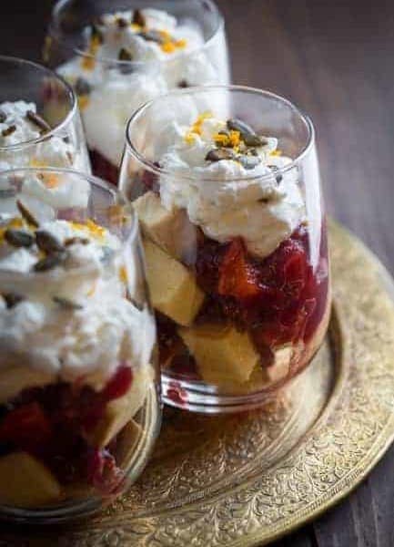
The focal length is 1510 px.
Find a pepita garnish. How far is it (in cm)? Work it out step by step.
Position in the image: (246, 132)
Edges: (227, 119), (263, 145)
Apparent size = sqrt((263 - 227)^2 + (145 - 119)^2) = 44 px
Physical size: about 1.5 cm
Distance from the camera = focal length * physical size / apparent size = 1510 * 1.5 / 44 = 51.5 cm
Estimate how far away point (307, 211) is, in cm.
50.2
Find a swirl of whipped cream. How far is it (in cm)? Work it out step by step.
Position in the image: (143, 76)
Edges: (81, 108), (197, 26)
Apparent size = sqrt((197 - 81)^2 + (108 - 26)^2) = 142 px
Physical size: about 5.6 cm
Distance from the camera = focal length * physical size / apparent size = 1510 * 5.6 / 142 = 59.5 cm
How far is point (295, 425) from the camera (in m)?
0.531
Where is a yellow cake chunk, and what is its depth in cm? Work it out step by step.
Position in the image: (171, 285)
Edges: (145, 240), (192, 322)
Apparent size = sqrt((192 - 145)^2 + (322 - 240)^2) = 95 px
Physical size: about 3.1 cm
Distance from the camera = focal length * physical size / apparent size = 1510 * 3.1 / 95 = 49.3 cm
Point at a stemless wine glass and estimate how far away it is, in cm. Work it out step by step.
Position in the image: (229, 242)
Edges: (216, 86), (246, 408)
Apparent size = sqrt((246 - 216)^2 + (408 - 86)^2) = 323 px
Physical size: about 10.7 cm
Distance from the camera = focal length * physical size / apparent size = 1510 * 10.7 / 323 = 50.0 cm
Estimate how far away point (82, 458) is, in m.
0.462
